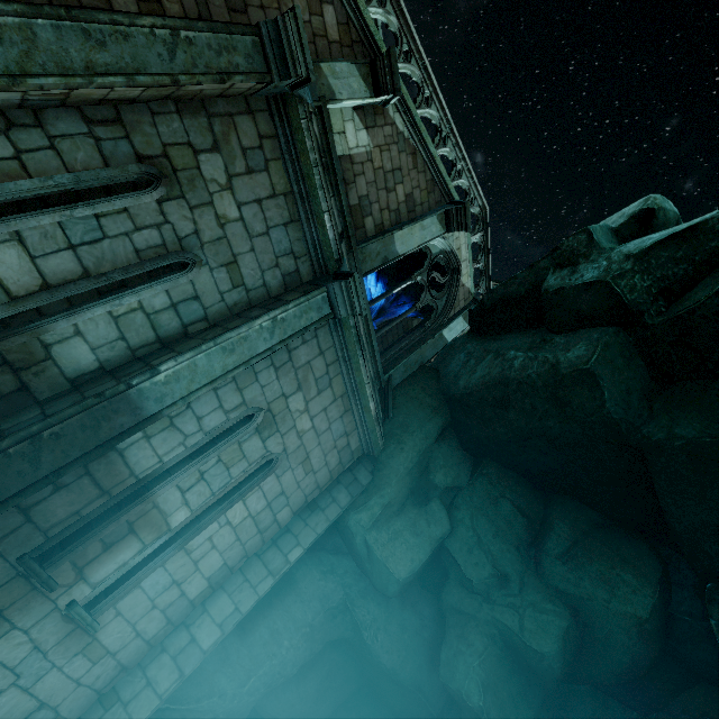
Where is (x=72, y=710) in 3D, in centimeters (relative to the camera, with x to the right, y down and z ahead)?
(-360, 440, 450)

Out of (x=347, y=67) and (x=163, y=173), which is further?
(x=347, y=67)

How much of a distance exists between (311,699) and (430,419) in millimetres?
6310

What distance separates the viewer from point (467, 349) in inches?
373

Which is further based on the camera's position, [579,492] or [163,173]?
[579,492]

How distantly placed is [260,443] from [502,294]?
21.4ft

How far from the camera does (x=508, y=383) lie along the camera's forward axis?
7.00m

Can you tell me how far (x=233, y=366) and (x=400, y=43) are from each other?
8035 millimetres

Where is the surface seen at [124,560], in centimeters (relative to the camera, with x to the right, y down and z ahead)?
(-303, 258, 463)

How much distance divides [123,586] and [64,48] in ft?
19.3

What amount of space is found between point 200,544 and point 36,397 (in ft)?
10.1

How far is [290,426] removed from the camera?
6.26 metres

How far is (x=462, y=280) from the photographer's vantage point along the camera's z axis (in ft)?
37.3

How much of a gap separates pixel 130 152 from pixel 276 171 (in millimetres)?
1891

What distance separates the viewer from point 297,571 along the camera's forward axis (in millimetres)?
7141

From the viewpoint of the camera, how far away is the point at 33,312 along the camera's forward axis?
4.34 metres

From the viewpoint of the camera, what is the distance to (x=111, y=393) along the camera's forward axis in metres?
3.69

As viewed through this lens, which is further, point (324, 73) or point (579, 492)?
point (579, 492)

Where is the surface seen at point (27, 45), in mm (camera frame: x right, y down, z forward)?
(-2649, -2506, 2869)

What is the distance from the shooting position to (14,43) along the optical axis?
9.23ft

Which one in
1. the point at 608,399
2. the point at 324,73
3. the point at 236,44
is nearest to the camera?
the point at 236,44

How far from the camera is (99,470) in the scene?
4.25m

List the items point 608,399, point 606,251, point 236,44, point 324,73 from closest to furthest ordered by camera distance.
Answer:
point 236,44
point 608,399
point 324,73
point 606,251
